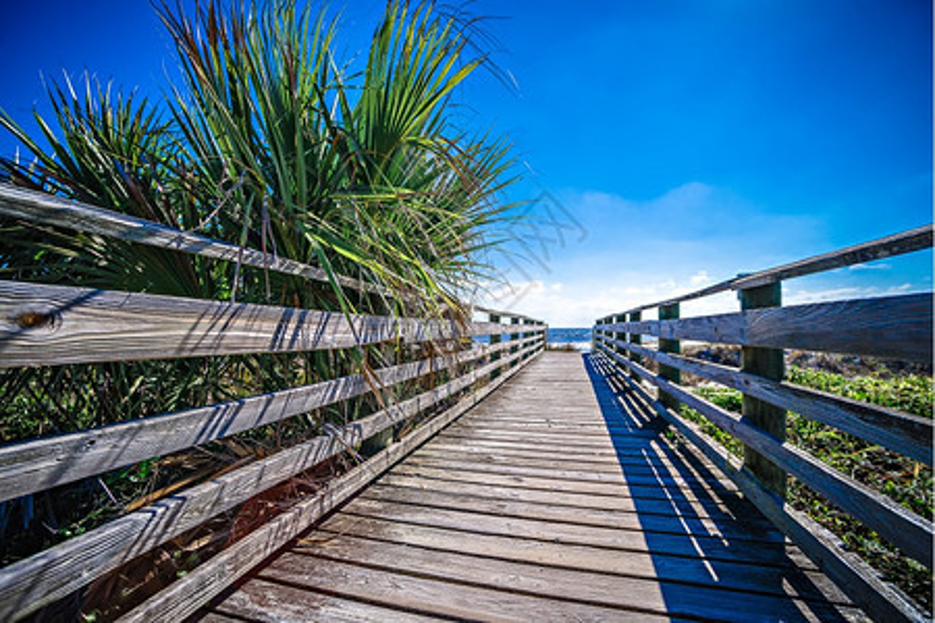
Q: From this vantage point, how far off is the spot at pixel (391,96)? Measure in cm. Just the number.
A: 210.8
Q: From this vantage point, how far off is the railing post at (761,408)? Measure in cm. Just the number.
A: 202.3
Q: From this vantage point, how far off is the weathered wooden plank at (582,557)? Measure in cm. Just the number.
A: 172.9
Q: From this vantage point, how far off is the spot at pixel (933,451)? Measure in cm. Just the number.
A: 120.8
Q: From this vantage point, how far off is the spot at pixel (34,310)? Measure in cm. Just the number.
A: 107.1
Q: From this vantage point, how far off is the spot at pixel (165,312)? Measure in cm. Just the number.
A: 131.8
